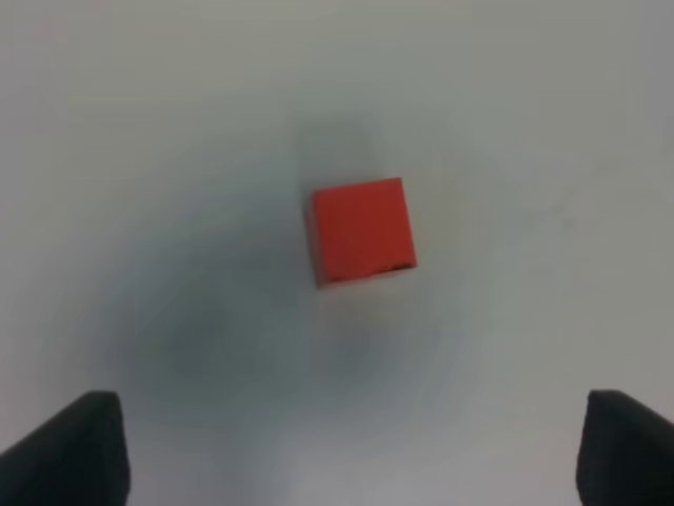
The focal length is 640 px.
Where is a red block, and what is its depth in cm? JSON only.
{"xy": [360, 231], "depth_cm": 28.8}
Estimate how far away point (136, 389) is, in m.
0.308
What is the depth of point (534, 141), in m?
0.348
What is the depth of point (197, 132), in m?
0.332
